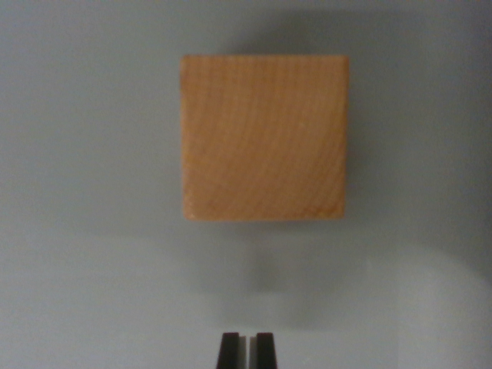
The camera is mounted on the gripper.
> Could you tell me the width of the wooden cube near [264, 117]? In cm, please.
4.3
